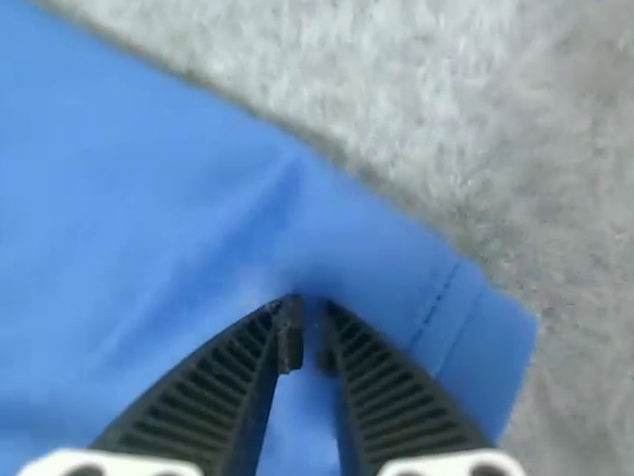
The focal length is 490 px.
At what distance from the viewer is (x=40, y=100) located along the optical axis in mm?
136

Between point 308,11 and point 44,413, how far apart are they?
132mm

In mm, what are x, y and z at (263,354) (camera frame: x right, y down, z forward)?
(-12, 26, 109)

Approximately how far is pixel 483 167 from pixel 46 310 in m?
0.129

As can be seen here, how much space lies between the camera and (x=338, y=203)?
13.3cm

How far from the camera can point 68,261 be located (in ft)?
0.443

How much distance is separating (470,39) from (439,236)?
5.8cm

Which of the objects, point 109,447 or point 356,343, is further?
point 356,343

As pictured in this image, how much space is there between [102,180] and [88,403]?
61mm

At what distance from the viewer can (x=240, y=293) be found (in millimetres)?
136

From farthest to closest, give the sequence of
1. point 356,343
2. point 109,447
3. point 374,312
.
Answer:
point 374,312
point 356,343
point 109,447

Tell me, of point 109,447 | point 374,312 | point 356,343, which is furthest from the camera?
point 374,312

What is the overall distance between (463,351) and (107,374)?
0.097 meters

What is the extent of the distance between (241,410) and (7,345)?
0.084 meters

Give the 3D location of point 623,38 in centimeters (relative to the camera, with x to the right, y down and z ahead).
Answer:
(9.1, -5.9, 14.2)

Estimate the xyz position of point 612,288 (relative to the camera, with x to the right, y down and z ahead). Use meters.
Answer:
(0.092, 0.016, 0.151)

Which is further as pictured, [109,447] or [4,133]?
[4,133]

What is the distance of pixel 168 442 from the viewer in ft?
0.269

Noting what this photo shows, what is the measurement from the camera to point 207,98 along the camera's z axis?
0.442 ft

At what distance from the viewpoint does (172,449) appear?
0.081 metres

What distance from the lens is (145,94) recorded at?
0.132 metres

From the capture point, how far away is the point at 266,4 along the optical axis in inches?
5.37

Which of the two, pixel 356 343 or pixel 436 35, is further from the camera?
pixel 436 35
